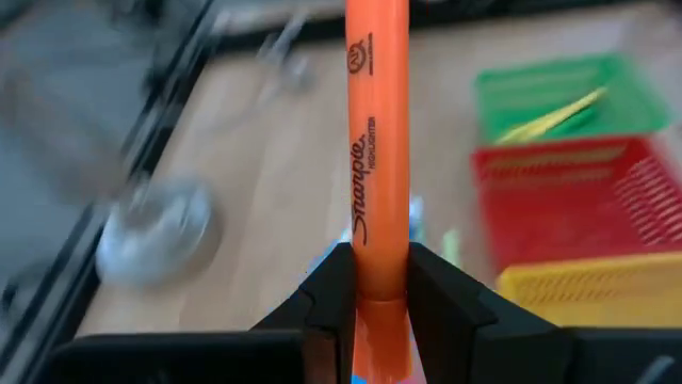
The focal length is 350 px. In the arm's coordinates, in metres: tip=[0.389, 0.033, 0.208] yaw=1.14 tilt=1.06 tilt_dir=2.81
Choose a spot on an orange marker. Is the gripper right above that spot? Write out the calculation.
Orange marker: at (375, 149)
Where the gripper would land: (375, 255)
Gap right in the picture ≈ 0.004 m
Gap up in the picture ≈ 0.014 m
Picture right, in the arm's axes = (cos(yaw), sin(yaw)) = (cos(1.14), sin(1.14)) = (0.418, 0.909)
Picture up, in the arm's axes = (-sin(yaw), cos(yaw)) = (-0.909, 0.418)
Move = gap right * picture right + gap up * picture up = 0.004 * (0.418, 0.909) + 0.014 * (-0.909, 0.418) = (-0.011, 0.009) m
Target = tip + move = (0.389, 0.033) + (-0.011, 0.009) = (0.378, 0.042) m
Length of the move = sqrt((-0.011)^2 + 0.009^2) = 0.014 m
Lined up (within 0.02 m)? 0.014 < 0.02, so yes
